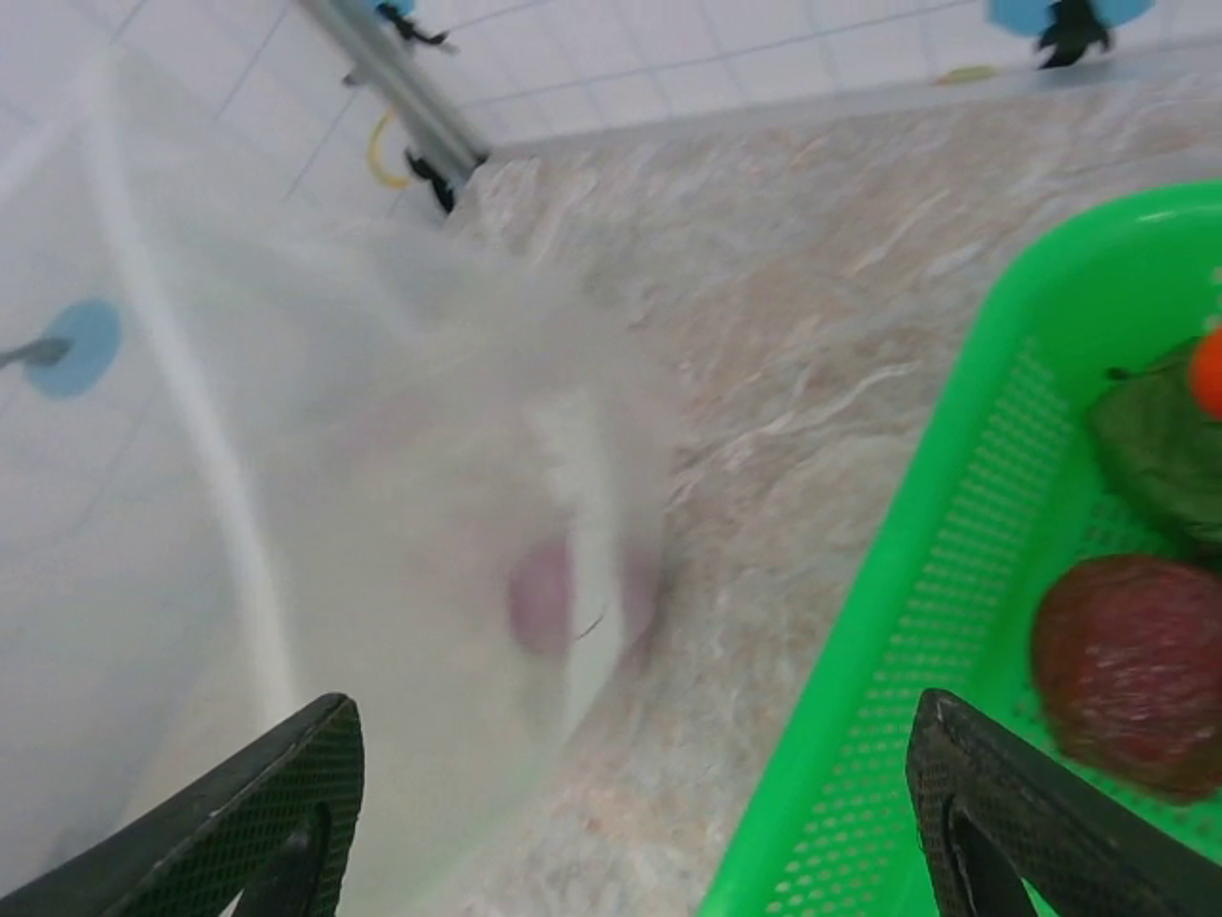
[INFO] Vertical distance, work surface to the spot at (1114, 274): 8 centimetres
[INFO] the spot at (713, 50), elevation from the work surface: 4 centimetres
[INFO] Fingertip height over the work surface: 28 centimetres
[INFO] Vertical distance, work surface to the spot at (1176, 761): 6 centimetres
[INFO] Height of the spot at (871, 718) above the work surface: 8 centimetres
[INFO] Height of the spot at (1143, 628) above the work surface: 8 centimetres
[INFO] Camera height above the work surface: 36 centimetres
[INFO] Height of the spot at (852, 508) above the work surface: 0 centimetres
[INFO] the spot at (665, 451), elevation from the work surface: 0 centimetres
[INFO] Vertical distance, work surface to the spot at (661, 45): 5 centimetres
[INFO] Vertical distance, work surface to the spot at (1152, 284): 7 centimetres
